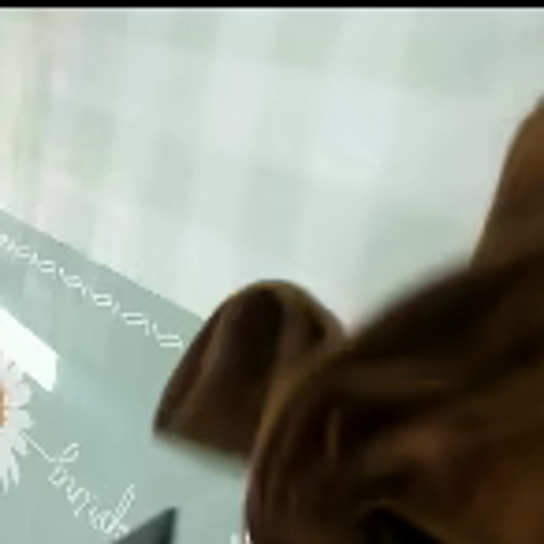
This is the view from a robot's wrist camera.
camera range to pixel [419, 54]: 30.9 centimeters
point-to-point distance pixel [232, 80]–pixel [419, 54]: 10.7 centimeters
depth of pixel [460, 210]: 29.1 centimeters
